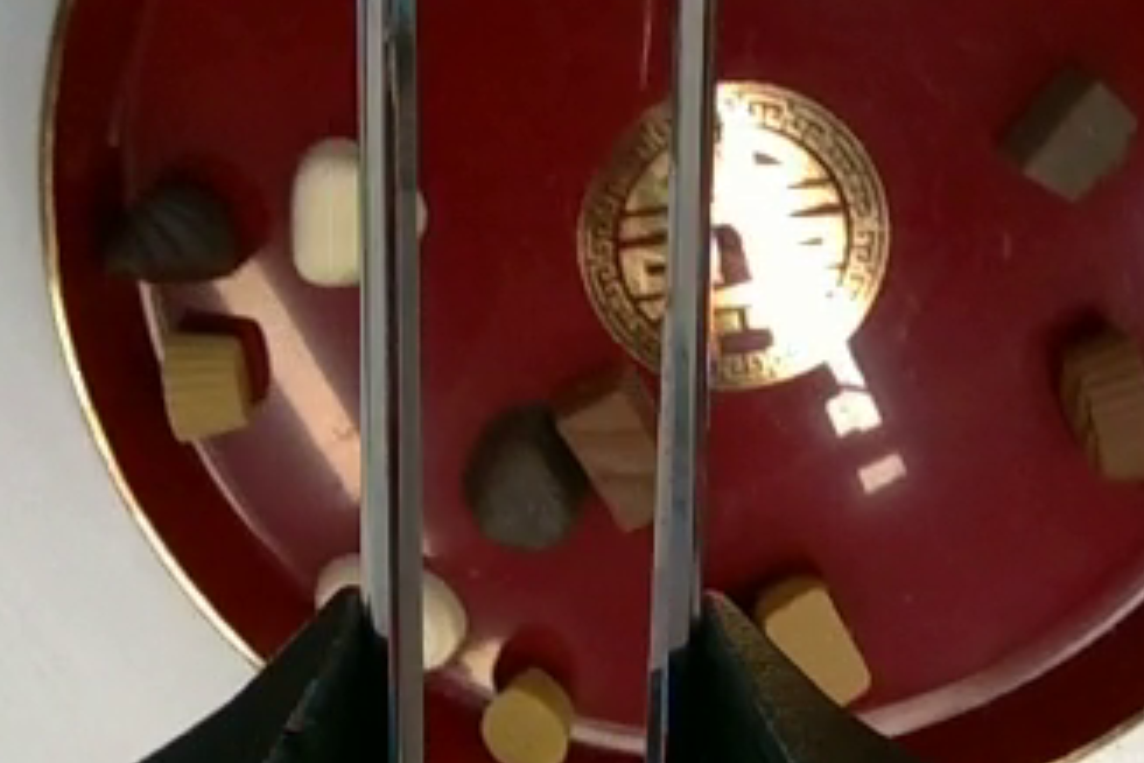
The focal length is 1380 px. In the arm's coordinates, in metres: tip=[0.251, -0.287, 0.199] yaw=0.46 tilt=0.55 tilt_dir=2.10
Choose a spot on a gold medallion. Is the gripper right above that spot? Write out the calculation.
Gold medallion: at (802, 211)
Spot straight below the gripper: (568, 289)
Gap right in the image ≈ 0.053 m
Gap up in the image ≈ 0.019 m
Image right, in the arm's axes = (cos(yaw), sin(yaw)) = (cos(0.46), sin(0.46)) = (0.896, 0.444)
Image up, in the arm's axes = (-sin(yaw), cos(yaw)) = (-0.444, 0.896)
Move = gap right × image right + gap up × image up = 0.053 × (0.896, 0.444) + 0.019 × (-0.444, 0.896) = (0.039, 0.041) m
Target = tip + move = (0.251, -0.287) + (0.039, 0.041) = (0.290, -0.246) m
Distance to move = √(0.039² + 0.041²) = 0.057 m
Lined up (within 0.02 m)? 0.057 ≥ 0.02, so no
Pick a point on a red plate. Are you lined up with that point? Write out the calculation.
Red plate: at (1026, 596)
Spot straight below the gripper: (568, 289)
Gap right in the image ≈ 0.115 m
Gap up in the image ≈ -0.077 m
Image right, in the arm's axes = (cos(yaw), sin(yaw)) = (cos(0.46), sin(0.46)) = (0.896, 0.444)
Image up, in the arm's axes = (-sin(yaw), cos(yaw)) = (-0.444, 0.896)
Move = gap right × image right + gap up × image up = 0.115 × (0.896, 0.444) + (-0.077) × (-0.444, 0.896) = (0.137, -0.018) m
Target = tip + move = (0.251, -0.287) + (0.137, -0.018) = (0.388, -0.305) m
Distance to move = √(0.137² + (-0.018)²) = 0.138 m
Lined up (within 0.02 m)? 0.138 ≥ 0.02, so no
